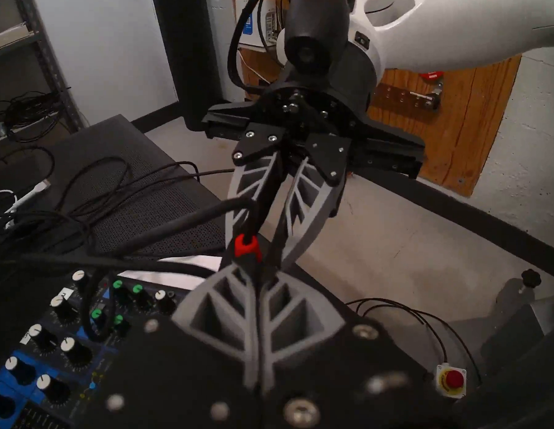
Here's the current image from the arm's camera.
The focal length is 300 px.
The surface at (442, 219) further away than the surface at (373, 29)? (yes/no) yes
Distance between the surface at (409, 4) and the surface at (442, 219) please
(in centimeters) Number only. 109.6
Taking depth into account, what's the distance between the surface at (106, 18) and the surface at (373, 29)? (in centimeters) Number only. 169.0
